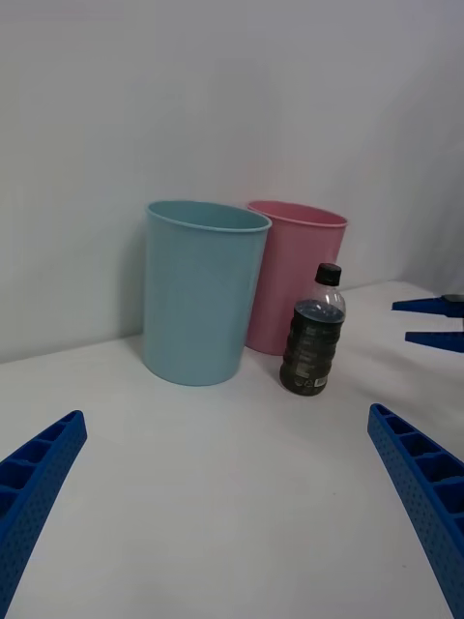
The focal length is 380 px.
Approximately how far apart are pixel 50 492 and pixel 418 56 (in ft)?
3.117

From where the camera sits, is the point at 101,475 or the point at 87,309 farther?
the point at 87,309

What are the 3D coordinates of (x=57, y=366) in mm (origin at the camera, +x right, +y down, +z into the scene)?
(-224, 71, 490)

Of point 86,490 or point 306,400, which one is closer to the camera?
point 86,490

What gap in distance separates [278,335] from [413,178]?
0.586 meters

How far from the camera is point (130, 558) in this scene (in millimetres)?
278

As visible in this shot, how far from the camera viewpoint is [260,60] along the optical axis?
549 millimetres

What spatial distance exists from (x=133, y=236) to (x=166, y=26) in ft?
0.854

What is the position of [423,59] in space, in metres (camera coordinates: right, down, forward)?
(0.392, -0.511, 0.762)

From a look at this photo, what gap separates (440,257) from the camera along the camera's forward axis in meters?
1.114

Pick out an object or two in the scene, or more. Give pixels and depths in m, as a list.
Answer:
- light blue bin (202,290): 0.442 m
- pink bin (290,272): 0.549 m
- PET bottle (310,331): 0.477 m

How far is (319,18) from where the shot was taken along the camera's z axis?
0.582m

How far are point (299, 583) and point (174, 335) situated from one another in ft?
0.928

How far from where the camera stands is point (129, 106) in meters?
0.467

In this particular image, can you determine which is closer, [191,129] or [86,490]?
[86,490]

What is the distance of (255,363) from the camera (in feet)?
1.905

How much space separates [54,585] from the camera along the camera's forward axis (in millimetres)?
254

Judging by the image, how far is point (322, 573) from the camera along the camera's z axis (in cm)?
29.2
